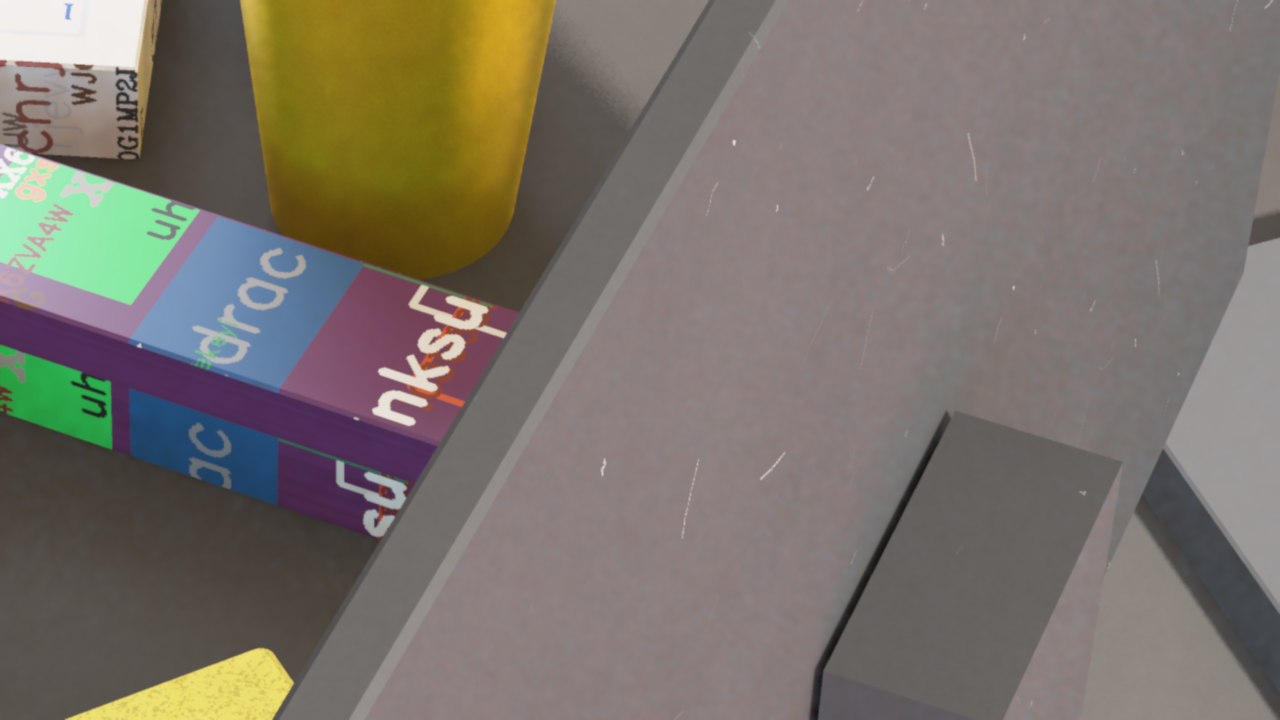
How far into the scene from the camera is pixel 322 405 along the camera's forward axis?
108.5 centimetres

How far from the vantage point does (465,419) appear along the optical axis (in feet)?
1.711

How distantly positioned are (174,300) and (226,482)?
4.1cm

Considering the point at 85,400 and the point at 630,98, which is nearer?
the point at 85,400

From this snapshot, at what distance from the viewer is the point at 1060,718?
75.0cm

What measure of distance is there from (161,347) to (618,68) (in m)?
0.171

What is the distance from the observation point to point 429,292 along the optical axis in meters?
1.110

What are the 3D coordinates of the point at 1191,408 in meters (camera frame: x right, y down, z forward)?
(0.118, 0.010, 1.118)

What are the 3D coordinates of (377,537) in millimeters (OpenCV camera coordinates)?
(-56, 38, 1104)

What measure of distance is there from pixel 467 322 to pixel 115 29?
129 mm

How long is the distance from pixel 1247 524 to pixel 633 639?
0.517 metres

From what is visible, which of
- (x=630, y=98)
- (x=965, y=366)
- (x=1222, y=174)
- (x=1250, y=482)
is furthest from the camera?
(x=630, y=98)

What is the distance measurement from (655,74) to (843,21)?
618mm

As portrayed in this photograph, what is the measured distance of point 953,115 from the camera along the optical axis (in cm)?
68.2

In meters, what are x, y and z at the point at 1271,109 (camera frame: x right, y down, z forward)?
(0.118, -0.047, 0.976)

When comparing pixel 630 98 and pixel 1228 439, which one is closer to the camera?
pixel 1228 439

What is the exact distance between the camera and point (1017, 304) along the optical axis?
77.2 centimetres

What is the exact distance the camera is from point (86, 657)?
3.532 ft

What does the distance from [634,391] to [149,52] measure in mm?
656

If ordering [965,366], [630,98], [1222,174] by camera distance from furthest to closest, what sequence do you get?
[630,98], [1222,174], [965,366]

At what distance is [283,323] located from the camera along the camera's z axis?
1101 millimetres

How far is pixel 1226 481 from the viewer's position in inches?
43.41

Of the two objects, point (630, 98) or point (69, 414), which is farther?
point (630, 98)
